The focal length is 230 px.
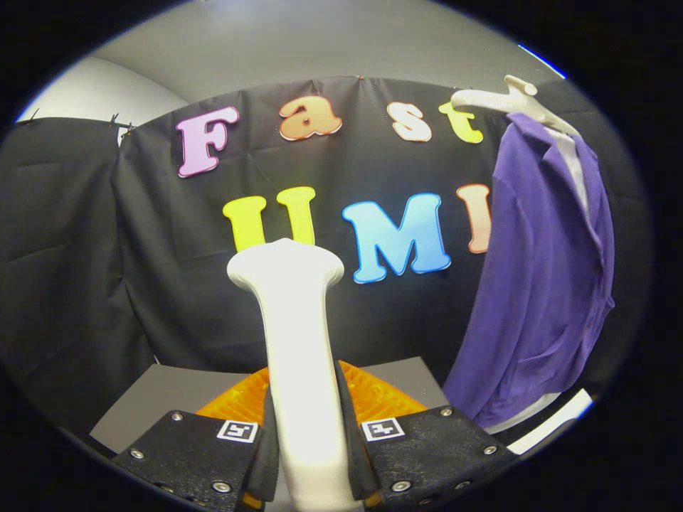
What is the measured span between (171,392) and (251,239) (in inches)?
22.46

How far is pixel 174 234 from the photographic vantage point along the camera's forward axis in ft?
2.13

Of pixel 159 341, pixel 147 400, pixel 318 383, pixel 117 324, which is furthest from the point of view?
pixel 159 341

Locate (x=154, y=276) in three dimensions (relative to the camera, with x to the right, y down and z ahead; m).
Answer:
(-0.651, 0.076, 0.626)

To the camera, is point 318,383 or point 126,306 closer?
point 318,383

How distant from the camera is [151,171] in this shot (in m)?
0.60

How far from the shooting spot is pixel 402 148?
0.75 metres

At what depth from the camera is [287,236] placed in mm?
732

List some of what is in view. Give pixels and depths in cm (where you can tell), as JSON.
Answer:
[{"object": "grey tabletop", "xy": [166, 399], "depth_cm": 22.9}, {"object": "white hanger", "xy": [512, 102]}, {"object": "purple garment", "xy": [540, 277]}, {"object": "white garment steamer", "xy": [293, 333]}, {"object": "white strip", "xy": [551, 424]}]

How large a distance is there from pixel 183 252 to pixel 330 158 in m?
0.62

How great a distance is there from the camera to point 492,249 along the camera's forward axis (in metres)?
0.27

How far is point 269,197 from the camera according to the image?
71.3 centimetres

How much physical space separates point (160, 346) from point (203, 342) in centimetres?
19.6

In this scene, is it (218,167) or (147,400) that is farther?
(218,167)

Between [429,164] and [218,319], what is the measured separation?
3.260 ft

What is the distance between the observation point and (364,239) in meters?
0.76

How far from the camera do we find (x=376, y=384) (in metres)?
0.10

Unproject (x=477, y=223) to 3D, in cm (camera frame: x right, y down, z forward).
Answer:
(53.3, -14.6, 78.9)
